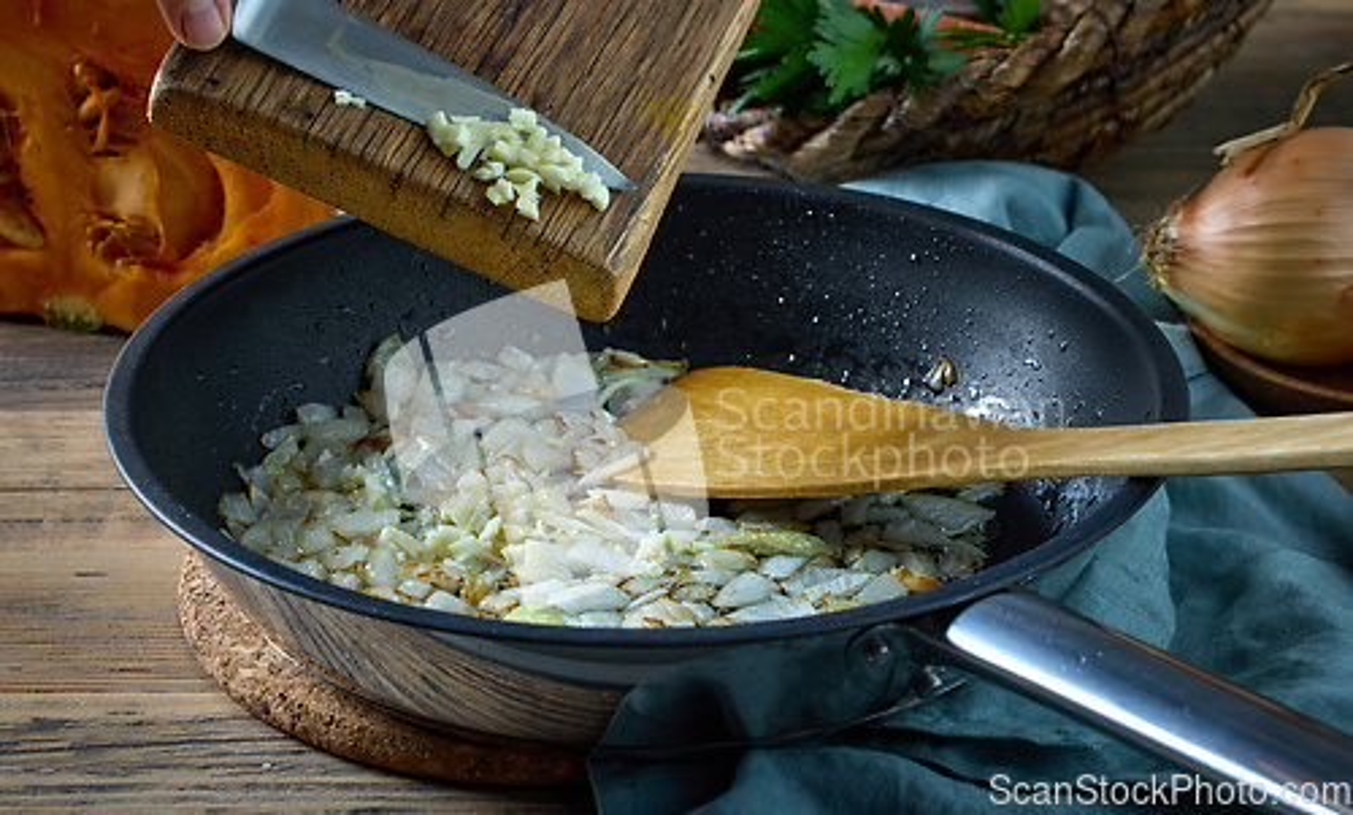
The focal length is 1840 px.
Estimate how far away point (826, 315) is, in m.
0.659
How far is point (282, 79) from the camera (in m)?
0.518
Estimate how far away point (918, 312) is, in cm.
63.7
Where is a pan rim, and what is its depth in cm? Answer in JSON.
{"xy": [631, 637], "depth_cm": 42.4}
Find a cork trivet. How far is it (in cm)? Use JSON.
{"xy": [347, 710], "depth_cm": 50.5}
